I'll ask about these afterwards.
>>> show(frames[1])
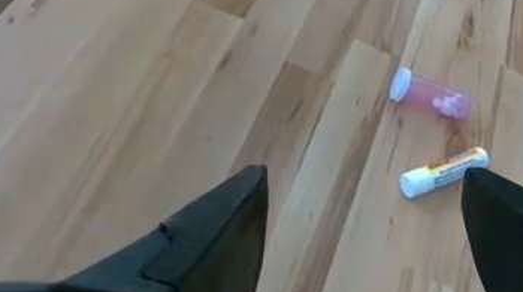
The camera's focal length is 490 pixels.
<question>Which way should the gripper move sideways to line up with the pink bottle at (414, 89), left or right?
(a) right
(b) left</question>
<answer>a</answer>
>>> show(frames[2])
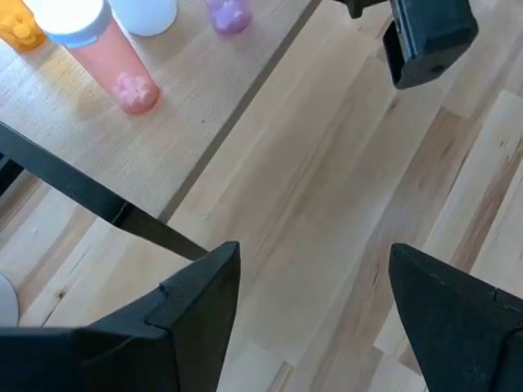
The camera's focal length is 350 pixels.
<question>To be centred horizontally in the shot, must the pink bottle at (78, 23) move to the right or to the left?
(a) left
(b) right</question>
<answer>b</answer>
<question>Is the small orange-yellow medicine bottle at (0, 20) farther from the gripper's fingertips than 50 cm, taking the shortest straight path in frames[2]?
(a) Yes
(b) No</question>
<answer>b</answer>
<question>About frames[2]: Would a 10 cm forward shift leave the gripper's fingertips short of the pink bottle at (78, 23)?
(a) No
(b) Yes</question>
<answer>a</answer>
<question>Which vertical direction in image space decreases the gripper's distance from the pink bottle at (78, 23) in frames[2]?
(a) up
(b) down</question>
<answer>a</answer>
